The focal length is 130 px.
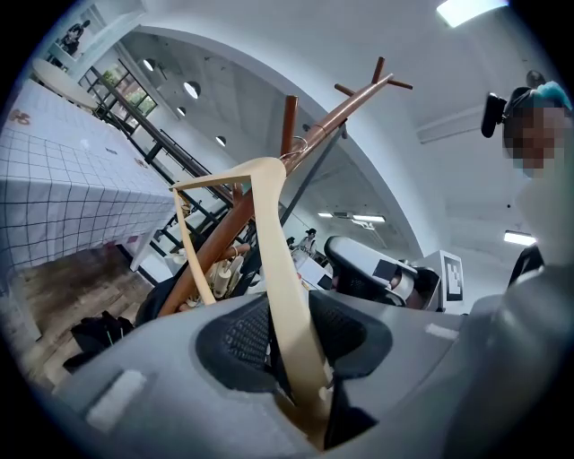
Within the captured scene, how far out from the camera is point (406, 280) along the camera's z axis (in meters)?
0.111

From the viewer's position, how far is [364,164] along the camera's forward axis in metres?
1.261

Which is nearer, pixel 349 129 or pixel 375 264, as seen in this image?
pixel 375 264

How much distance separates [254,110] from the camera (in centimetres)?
345.1

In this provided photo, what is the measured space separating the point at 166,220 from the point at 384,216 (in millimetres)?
4215

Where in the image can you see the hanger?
(277, 261)

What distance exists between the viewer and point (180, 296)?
17.6 centimetres

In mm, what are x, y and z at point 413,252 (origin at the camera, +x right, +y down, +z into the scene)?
(2056, 415, 1752)

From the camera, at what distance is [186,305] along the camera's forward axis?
180 mm

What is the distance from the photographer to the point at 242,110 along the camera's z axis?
143.74 inches

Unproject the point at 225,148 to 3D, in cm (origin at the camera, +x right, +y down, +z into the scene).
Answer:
(-264.1, -328.0, 484.4)

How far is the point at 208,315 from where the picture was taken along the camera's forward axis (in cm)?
6.4

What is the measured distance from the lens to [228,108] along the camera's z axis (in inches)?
149.83

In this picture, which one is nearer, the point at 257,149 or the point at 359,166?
the point at 359,166

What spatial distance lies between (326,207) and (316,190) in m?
0.862

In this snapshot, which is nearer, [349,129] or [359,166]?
[349,129]

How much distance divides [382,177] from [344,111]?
4.535ft

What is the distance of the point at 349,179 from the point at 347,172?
276mm
